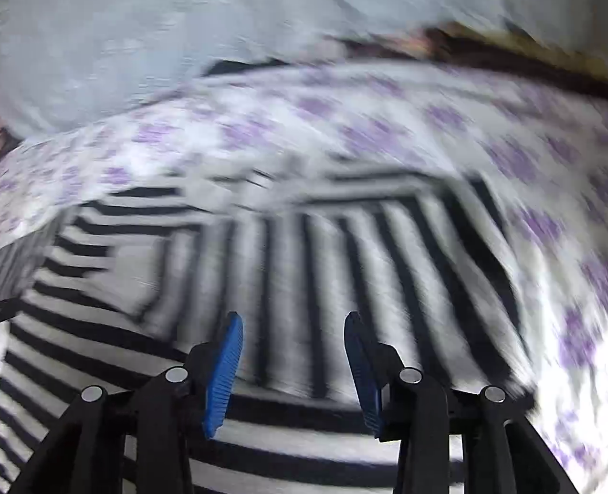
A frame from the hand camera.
(1) Camera-to-point x=216, y=43 range?
A: 23.3 centimeters B: 46.1 centimeters C: 91.0 centimeters
Solution: B
(2) What is the depth value of point x=490, y=334?
A: 12.9 centimeters B: 21.4 centimeters
Solution: A
(3) What is the Euclidean distance between point x=189, y=53 and point x=216, y=43?
A: 0.6 centimeters B: 6.5 centimeters C: 1.4 centimeters D: 3.0 centimeters
Solution: B
(4) What's the camera's distance to point x=291, y=181?
A: 56.0 centimeters B: 25.4 centimeters
Solution: B
(5) please estimate depth for point x=303, y=413
A: 17.3 centimeters B: 12.1 centimeters
Solution: B
(6) Give me the depth of point x=546, y=255.
A: 16.3 centimeters B: 30.4 centimeters
Solution: A
